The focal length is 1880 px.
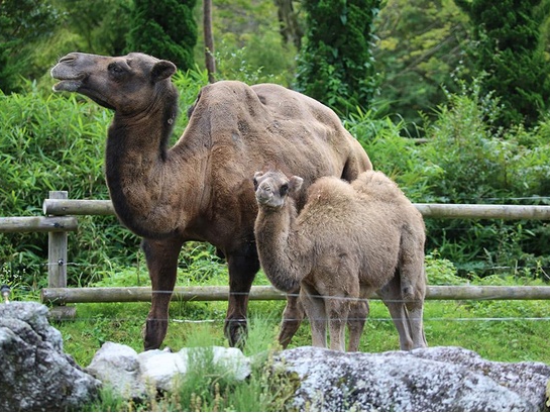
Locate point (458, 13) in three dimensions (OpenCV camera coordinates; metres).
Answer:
(4.91, -5.15, 50.19)

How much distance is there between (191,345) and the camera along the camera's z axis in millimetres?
11498

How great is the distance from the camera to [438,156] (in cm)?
2732

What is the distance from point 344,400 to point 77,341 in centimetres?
789

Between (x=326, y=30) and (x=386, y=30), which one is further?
(x=386, y=30)

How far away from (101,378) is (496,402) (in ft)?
7.85

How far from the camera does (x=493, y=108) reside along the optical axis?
33.3m

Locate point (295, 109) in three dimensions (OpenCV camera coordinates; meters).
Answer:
(0.19, -0.92, 17.90)

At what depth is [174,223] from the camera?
15.2 m

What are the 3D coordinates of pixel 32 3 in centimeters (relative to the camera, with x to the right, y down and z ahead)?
(-497, -416, 3849)

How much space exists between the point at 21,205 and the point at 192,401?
42.9 ft

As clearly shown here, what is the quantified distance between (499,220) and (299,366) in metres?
15.2

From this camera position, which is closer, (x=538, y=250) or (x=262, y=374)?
(x=262, y=374)

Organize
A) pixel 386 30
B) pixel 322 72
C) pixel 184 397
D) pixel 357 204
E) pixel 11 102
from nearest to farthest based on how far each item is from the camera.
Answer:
1. pixel 184 397
2. pixel 357 204
3. pixel 11 102
4. pixel 322 72
5. pixel 386 30

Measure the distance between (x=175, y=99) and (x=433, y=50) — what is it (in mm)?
37650

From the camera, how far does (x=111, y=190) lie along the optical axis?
48.1ft

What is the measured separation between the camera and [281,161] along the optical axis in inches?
658

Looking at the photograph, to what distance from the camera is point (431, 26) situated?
178 ft

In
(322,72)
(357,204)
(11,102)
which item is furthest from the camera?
(322,72)

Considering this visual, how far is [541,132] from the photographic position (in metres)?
31.4

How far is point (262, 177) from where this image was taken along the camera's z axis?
14.0 m

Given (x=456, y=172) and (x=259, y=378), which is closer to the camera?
(x=259, y=378)

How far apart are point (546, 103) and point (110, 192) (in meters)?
23.3
